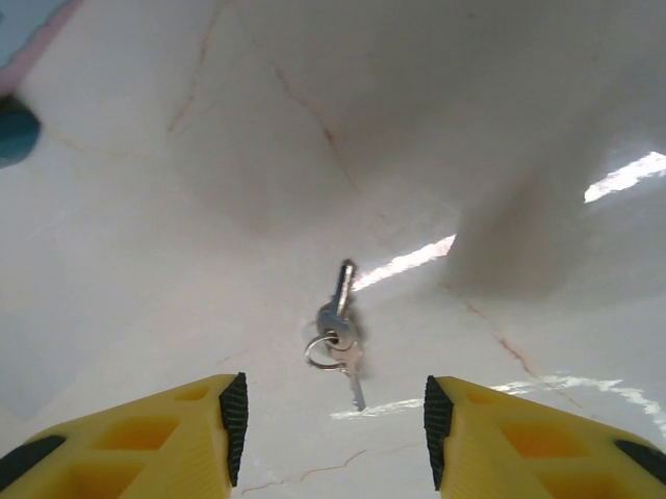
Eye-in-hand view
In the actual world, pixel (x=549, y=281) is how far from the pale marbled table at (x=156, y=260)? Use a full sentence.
The actual distance between pixel (x=549, y=281) and the pale marbled table at (x=156, y=260) is close to 11.8 cm.
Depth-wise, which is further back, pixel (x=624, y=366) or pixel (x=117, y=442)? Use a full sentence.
Checking pixel (x=624, y=366) against pixel (x=117, y=442), the farther from the camera turns out to be pixel (x=624, y=366).
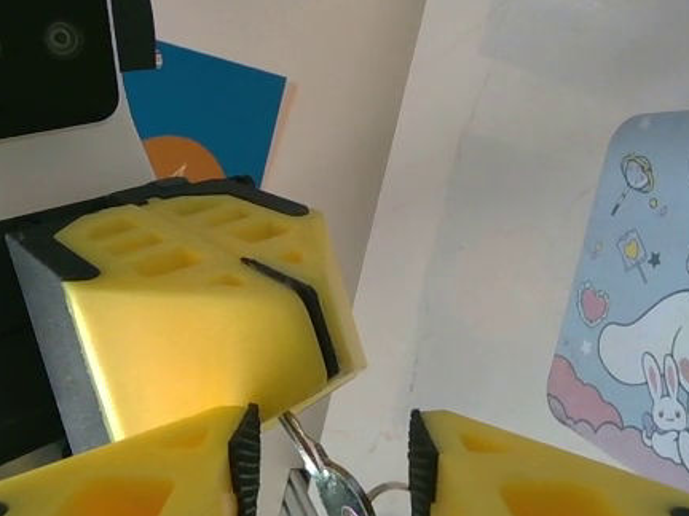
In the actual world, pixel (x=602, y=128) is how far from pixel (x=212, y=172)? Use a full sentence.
The actual distance between pixel (x=602, y=128) and pixel (x=212, y=172) is close to 50.0 cm.
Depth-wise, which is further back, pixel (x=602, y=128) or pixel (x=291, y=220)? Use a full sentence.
Checking pixel (x=602, y=128) against pixel (x=291, y=220), the farther from the camera turns out to be pixel (x=602, y=128).
